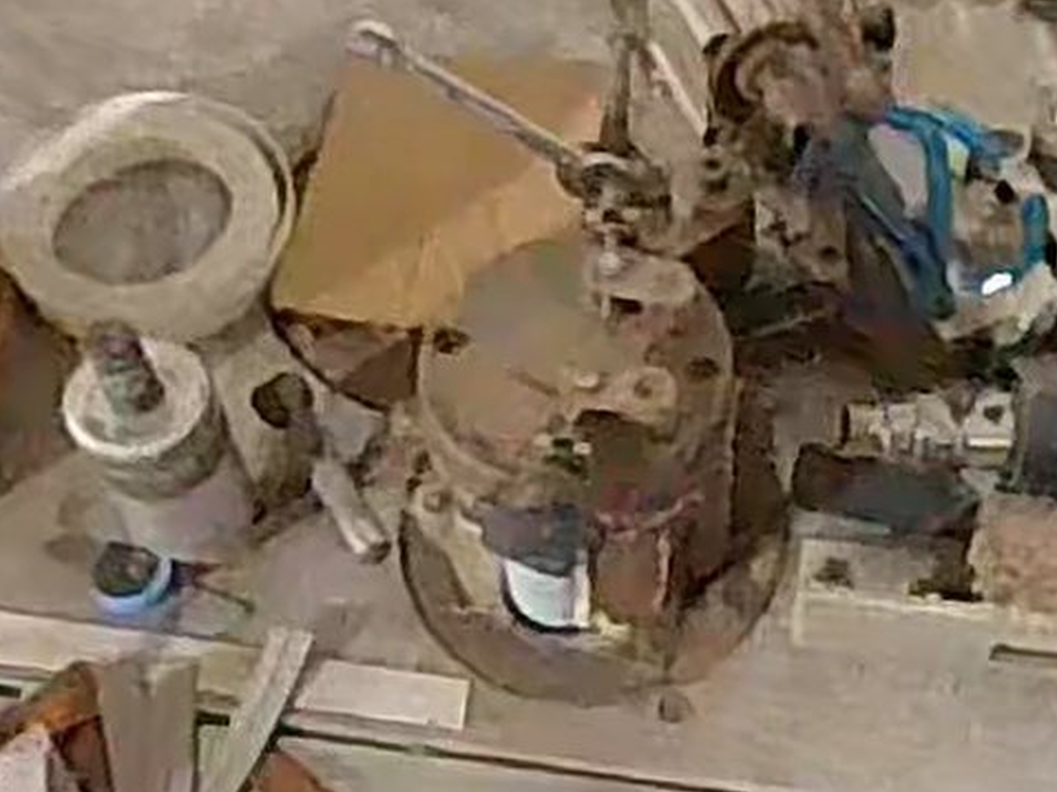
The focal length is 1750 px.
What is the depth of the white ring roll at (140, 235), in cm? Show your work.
Endpoints: (0, 218), (294, 218)
True size ≈ 14.8 cm
Size in pixels = 294 - 0 = 294 px
Depth = focal length * true size / size in pixels = 1750 * 14.8 / 294 = 88.1 cm
